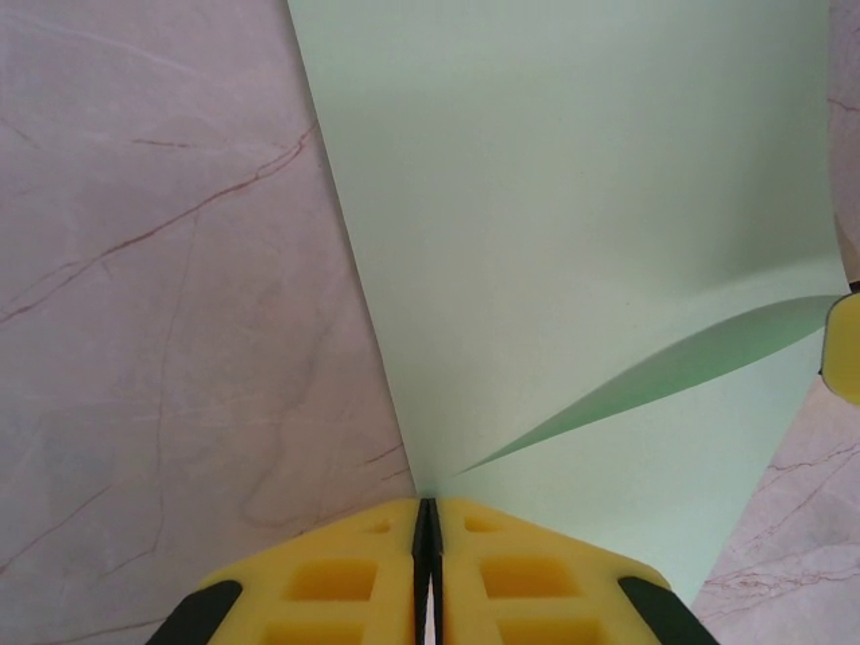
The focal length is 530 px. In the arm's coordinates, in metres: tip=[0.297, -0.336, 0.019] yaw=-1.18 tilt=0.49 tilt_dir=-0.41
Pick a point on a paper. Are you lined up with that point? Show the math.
Paper: at (581, 184)
Going straight down, the gripper lands at: (423, 520)
Gap right in the picture ≈ 0.029 m
Gap up in the picture ≈ 0.060 m
Picture right, in the arm's axes = (cos(yaw), sin(yaw)) = (cos(-1.18), sin(-1.18)) = (0.381, -0.925)
Picture up, in the arm's axes = (-sin(yaw), cos(yaw)) = (0.925, 0.381)
Move = gap right × picture right + gap up × picture up = 0.029 × (0.381, -0.925) + 0.060 × (0.925, 0.381) = (0.067, -0.004) m
Goal = tip + move = (0.297, -0.336) + (0.067, -0.004) = (0.364, -0.340) m
Length of the move = √(0.067² + (-0.004)²) = 0.067 m
Lined up (within 0.02 m)? 0.067 ≥ 0.02, so no
